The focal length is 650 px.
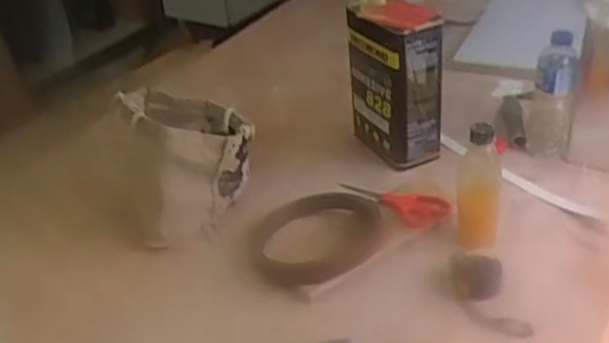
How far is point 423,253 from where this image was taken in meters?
0.890

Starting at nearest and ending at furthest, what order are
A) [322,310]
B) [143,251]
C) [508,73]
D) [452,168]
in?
1. [322,310]
2. [143,251]
3. [452,168]
4. [508,73]

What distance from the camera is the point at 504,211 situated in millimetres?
907

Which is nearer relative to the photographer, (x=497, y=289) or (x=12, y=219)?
(x=497, y=289)

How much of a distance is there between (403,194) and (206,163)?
0.945ft

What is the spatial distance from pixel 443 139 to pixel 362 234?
0.289 meters

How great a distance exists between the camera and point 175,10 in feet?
9.270

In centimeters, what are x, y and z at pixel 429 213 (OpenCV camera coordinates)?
(17.7, 6.0, 92.6)

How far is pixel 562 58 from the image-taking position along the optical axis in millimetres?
964

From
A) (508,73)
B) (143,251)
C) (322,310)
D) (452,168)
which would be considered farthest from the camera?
(508,73)

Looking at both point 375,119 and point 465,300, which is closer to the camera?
point 465,300

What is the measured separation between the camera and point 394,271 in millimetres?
879

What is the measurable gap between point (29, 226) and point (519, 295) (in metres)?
0.745

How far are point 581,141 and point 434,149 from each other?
10.66 inches

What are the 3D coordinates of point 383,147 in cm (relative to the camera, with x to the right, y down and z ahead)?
(12.9, -4.0, 107.4)

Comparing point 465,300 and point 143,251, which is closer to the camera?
point 465,300

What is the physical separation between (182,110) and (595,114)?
2.226 ft

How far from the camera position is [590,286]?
865 mm

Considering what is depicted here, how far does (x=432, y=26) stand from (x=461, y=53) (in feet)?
2.044

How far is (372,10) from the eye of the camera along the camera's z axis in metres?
1.021

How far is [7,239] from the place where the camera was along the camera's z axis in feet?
3.404

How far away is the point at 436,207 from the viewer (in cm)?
93.0

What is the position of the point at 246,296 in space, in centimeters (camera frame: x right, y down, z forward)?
(-7.5, 16.3, 85.0)
